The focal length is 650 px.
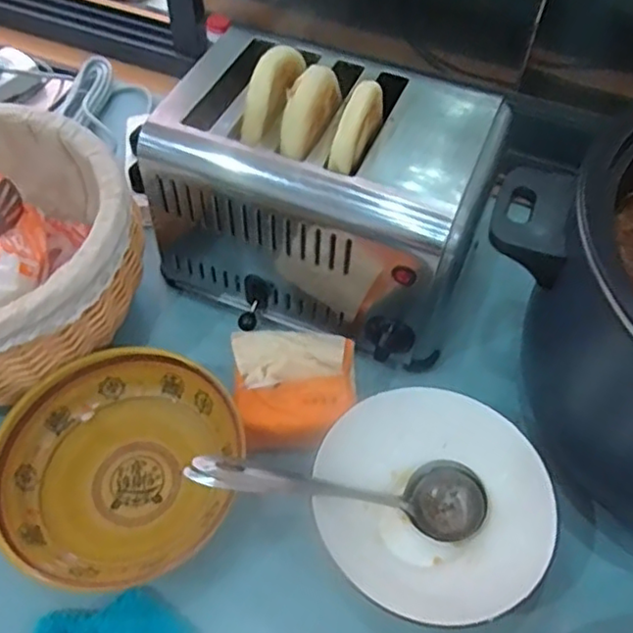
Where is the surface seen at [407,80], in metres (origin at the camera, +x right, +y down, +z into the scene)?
(0.089, -0.231, 0.634)

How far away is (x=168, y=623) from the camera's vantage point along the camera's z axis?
539 mm

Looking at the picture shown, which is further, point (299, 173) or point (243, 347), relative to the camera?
point (243, 347)

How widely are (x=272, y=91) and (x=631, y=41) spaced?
0.700 m

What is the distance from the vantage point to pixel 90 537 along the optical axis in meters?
0.565

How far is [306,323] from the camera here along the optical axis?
0.688 meters

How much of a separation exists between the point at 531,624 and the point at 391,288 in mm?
335

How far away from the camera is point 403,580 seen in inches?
21.30

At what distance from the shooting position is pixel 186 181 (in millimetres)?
607

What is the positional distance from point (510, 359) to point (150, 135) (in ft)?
1.450

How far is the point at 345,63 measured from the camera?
2.131 ft

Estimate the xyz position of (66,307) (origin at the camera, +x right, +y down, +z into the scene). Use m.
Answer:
(-0.219, -0.008, 0.565)

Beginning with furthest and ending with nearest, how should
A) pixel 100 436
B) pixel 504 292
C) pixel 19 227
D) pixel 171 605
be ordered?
pixel 504 292
pixel 19 227
pixel 100 436
pixel 171 605

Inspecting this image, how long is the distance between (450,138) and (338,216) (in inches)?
4.88

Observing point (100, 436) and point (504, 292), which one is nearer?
point (100, 436)

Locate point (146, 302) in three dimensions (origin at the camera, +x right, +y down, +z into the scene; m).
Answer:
(-0.196, -0.016, 0.745)

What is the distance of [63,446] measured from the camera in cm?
59.3

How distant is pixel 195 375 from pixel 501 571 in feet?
1.029

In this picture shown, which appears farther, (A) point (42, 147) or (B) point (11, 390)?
(A) point (42, 147)

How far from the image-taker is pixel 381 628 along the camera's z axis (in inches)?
21.29

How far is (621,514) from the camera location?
1.888 ft

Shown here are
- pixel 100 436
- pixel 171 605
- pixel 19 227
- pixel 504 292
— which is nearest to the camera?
pixel 171 605
